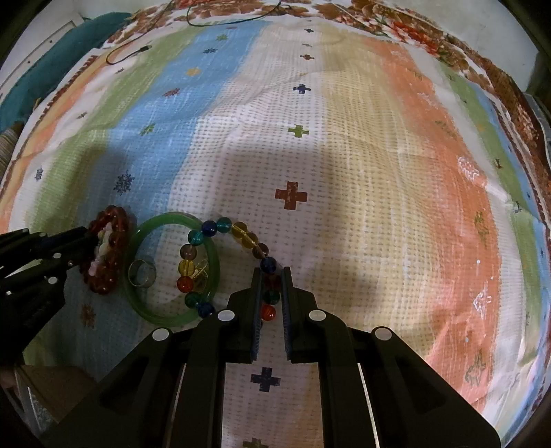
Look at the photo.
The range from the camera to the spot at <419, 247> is 0.123 metres.
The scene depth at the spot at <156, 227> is 0.128 metres.
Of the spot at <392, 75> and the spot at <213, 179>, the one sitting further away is the spot at <392, 75>.
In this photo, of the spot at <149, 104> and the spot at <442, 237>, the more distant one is the spot at <149, 104>.
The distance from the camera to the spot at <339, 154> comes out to 0.146 metres.
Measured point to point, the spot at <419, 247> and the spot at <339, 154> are 0.090 metres apart.
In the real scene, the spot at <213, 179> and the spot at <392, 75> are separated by 0.287 metres, point to point.
